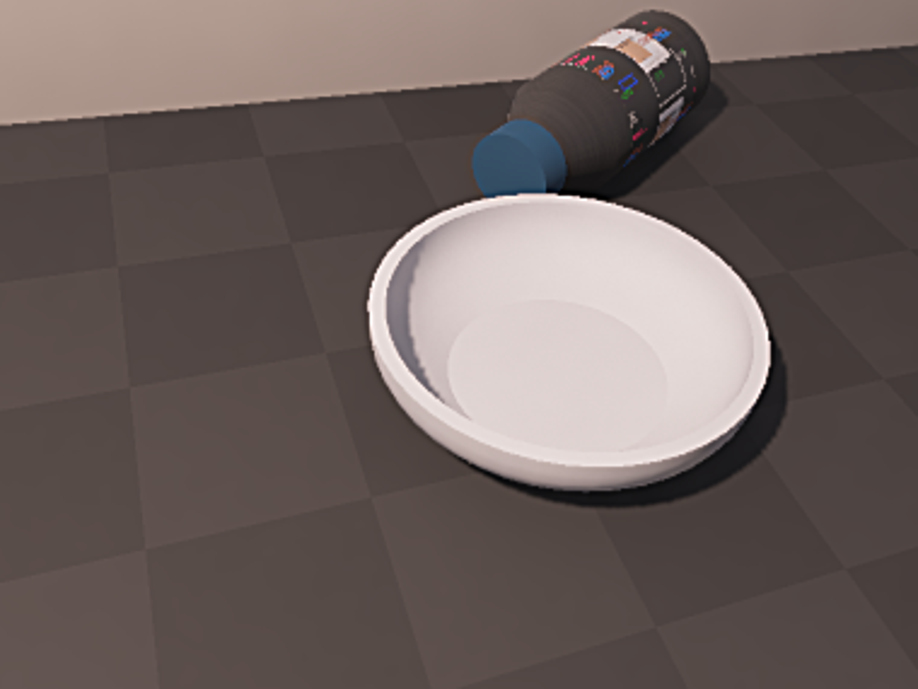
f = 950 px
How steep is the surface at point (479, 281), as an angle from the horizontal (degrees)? about 36 degrees
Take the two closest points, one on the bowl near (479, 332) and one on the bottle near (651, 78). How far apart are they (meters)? about 0.008 m
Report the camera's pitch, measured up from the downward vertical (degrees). about 46 degrees
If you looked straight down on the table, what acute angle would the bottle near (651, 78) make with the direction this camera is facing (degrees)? about 33 degrees
